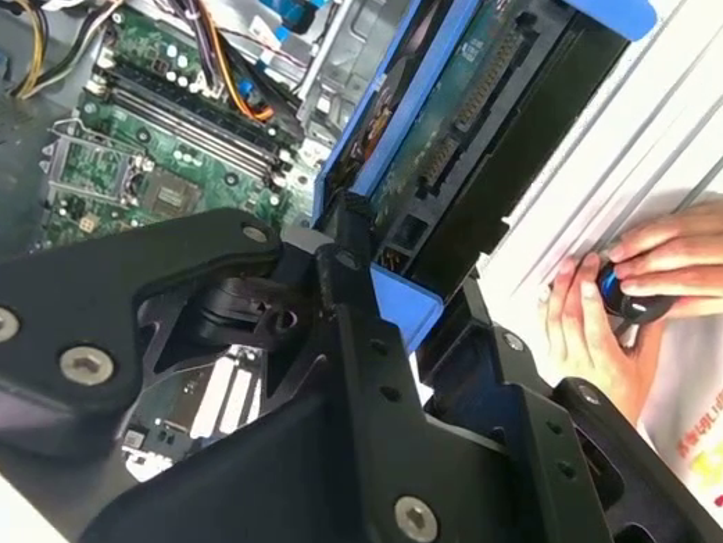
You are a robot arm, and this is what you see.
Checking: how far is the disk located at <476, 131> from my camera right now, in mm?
Estimated at 116 millimetres.

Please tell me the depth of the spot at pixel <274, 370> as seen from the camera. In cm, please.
Looks like 12 centimetres.

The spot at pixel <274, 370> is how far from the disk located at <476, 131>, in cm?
Approximately 7 centimetres.

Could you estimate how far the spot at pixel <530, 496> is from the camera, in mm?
Depth: 77 millimetres.

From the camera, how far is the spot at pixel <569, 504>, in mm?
Looks like 75 millimetres.

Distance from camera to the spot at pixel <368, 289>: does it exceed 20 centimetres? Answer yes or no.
No.

